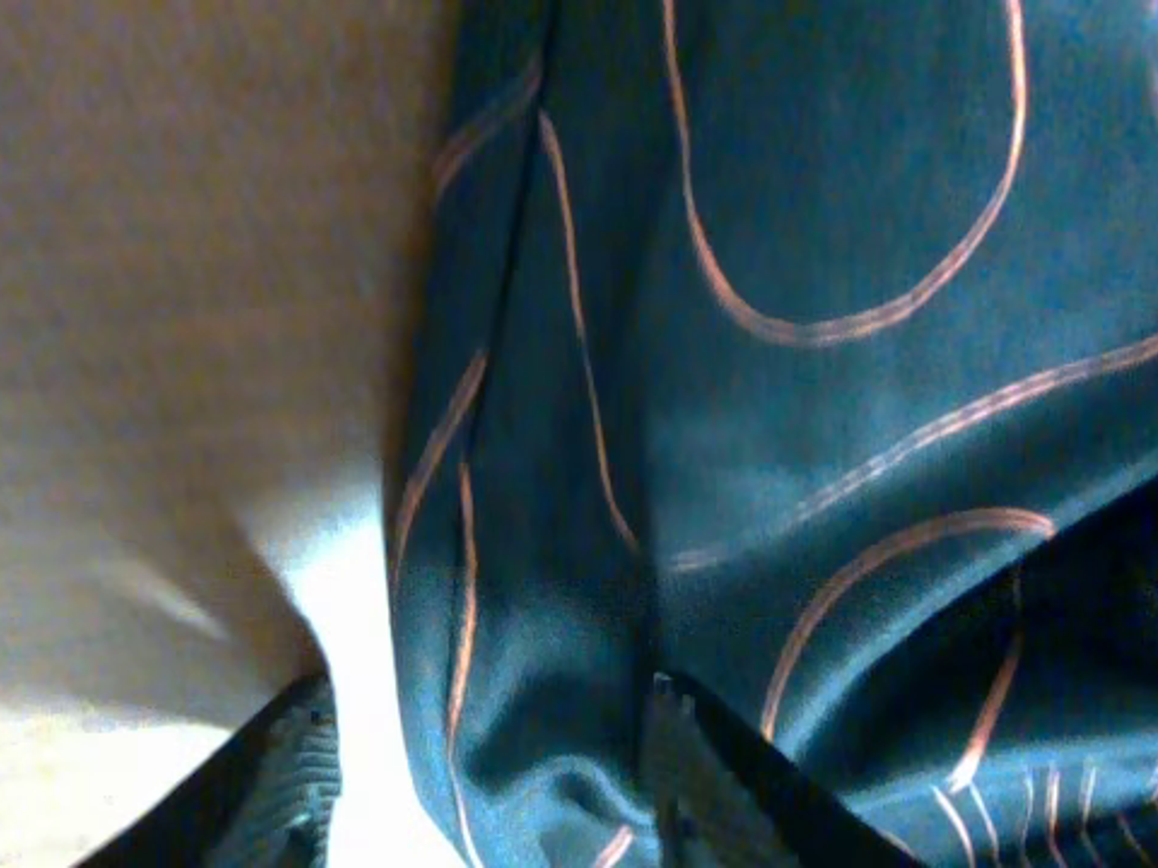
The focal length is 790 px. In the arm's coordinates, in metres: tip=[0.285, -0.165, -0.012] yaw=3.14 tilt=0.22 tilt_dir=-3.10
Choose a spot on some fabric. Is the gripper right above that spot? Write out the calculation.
Fabric: at (831, 466)
Spot straight below the gripper: (483, 712)
Gap right in the image ≈ 0.038 m
Gap up in the image ≈ 0.032 m
Image right, in the arm's axes = (cos(yaw), sin(yaw)) = (cos(3.14), sin(3.14)) = (-1.000, 0.002)
Image up, in the arm's axes = (-sin(yaw), cos(yaw)) = (-0.002, -1.000)
Move = gap right * image right + gap up * image up = 0.038 * (-1.000, 0.002) + 0.032 * (-0.002, -1.000) = (-0.038, -0.032) m
Target = tip + move = (0.285, -0.165) + (-0.038, -0.032) = (0.247, -0.197) m
Distance to move = sqrt((-0.038)^2 + (-0.032)^2) = 0.050 m
Lined up (within 0.02 m)? 0.050 >= 0.02, so no
